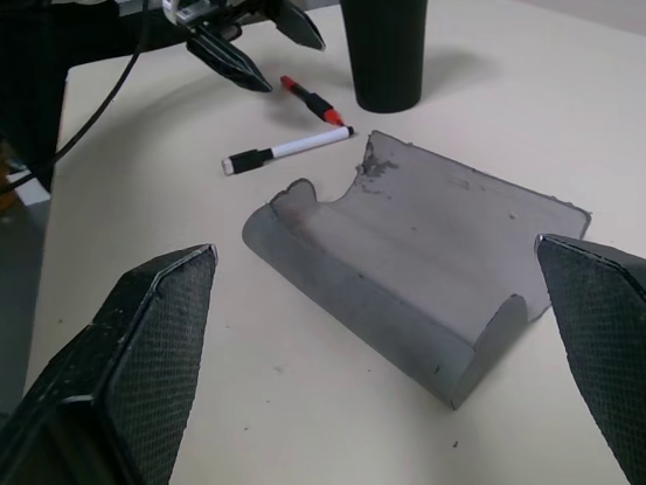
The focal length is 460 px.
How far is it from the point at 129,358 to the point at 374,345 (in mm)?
162

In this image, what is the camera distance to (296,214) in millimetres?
295

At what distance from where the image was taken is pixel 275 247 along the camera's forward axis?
25.5cm

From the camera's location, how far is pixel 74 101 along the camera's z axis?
20.01 inches

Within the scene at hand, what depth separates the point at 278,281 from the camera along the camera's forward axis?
0.267 meters

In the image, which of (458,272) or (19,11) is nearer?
(458,272)

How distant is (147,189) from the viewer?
1.177 feet

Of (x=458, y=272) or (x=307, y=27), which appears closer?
(x=458, y=272)

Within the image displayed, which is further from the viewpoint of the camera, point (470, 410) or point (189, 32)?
point (189, 32)

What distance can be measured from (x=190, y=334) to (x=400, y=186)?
9.05 inches

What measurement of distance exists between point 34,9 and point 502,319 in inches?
15.44

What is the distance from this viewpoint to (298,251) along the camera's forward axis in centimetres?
24.6

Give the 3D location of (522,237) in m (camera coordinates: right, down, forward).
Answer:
(0.108, -0.003, 0.245)

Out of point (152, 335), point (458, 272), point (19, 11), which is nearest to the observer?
point (152, 335)

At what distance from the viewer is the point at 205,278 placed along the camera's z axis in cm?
9.3

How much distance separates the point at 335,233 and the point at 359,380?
0.325 feet

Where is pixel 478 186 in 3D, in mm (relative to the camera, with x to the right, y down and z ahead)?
(87, -31, 255)

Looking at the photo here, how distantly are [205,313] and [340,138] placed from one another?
298 mm

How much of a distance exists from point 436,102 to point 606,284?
0.356 m

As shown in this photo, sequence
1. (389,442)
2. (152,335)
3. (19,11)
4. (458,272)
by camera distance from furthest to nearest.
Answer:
(19,11), (458,272), (389,442), (152,335)

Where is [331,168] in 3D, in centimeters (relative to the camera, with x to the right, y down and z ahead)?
(0.6, -5.5, 34.5)

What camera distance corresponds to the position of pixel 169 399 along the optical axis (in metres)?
0.074

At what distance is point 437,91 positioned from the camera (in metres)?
0.417
